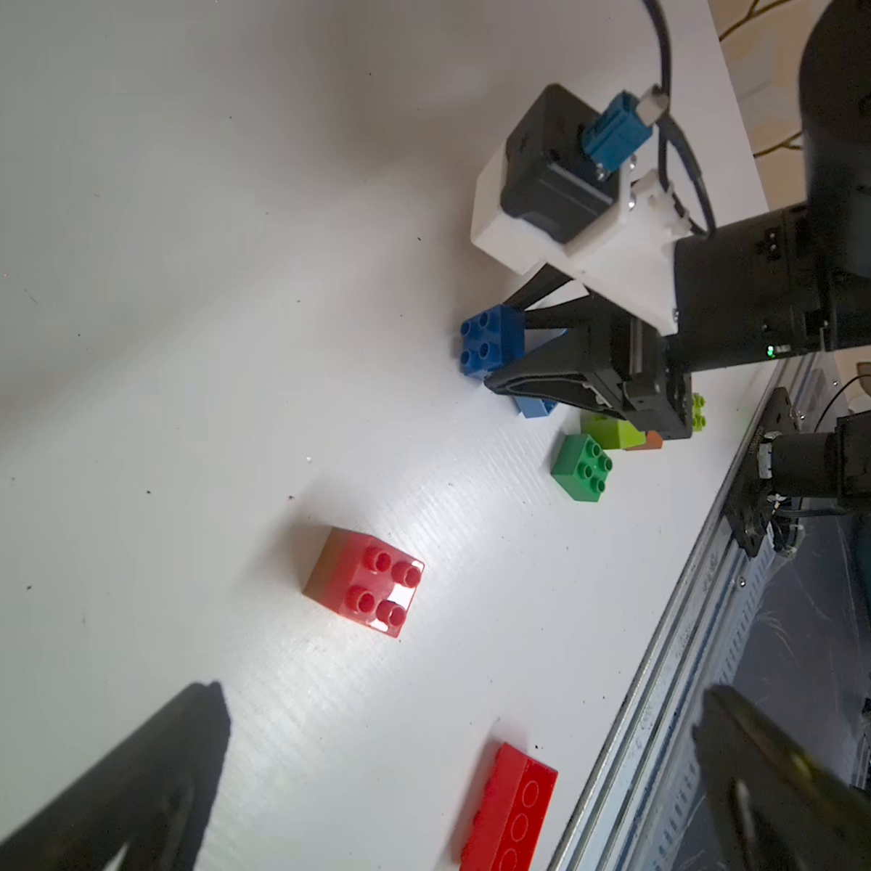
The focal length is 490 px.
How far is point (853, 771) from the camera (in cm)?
67.4
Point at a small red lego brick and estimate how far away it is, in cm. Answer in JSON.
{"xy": [364, 578], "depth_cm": 20.0}
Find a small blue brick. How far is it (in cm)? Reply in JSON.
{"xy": [495, 331], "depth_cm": 27.0}
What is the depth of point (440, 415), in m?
0.272
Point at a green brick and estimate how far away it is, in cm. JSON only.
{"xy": [582, 467], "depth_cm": 31.6}
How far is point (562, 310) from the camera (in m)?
0.269
